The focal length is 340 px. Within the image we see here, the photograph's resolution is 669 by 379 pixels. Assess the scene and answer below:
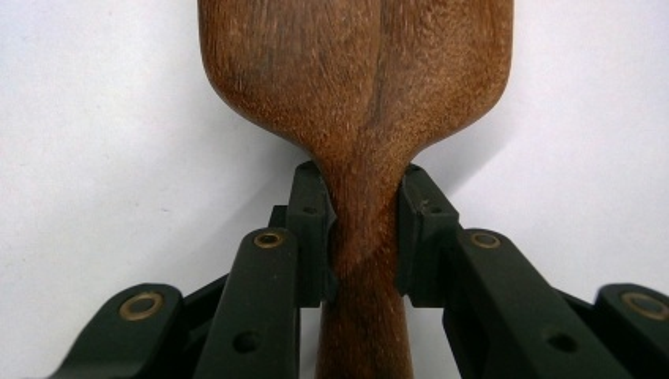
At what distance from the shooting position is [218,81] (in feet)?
0.239

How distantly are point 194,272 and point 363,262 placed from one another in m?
0.060

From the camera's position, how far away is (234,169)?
11.2 centimetres

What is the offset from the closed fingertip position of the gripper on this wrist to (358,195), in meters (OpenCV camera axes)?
(-0.005, -0.001, -0.037)

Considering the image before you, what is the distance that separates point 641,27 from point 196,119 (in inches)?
6.39

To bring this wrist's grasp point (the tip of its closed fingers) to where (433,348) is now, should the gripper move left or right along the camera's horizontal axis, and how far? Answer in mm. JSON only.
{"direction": "right", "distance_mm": 21}

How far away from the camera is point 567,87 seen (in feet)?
0.395

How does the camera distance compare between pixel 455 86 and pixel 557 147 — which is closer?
pixel 455 86

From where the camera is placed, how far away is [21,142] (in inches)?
4.38

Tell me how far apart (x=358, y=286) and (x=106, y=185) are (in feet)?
0.293

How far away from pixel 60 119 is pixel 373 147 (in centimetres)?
10.8

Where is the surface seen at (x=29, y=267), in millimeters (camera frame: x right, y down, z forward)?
(-95, 24, 106)

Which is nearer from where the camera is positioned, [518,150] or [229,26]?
[229,26]

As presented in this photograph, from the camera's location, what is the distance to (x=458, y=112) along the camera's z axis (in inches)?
2.86

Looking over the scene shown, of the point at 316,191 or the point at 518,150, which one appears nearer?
the point at 316,191

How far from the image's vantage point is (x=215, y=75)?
73 millimetres

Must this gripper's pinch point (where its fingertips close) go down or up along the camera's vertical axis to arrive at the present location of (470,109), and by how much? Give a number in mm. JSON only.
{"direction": "up", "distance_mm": 19}

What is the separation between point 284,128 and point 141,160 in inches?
2.54

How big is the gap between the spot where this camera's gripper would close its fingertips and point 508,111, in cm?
5.9

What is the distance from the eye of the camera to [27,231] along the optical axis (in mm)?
107

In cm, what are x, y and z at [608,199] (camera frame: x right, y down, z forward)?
(9.3, 0.3, 11.5)

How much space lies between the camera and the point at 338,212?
7.7cm

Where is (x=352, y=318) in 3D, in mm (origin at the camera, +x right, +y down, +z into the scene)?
(4, 29, 78)

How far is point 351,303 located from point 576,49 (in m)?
0.122

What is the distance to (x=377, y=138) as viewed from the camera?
0.072m
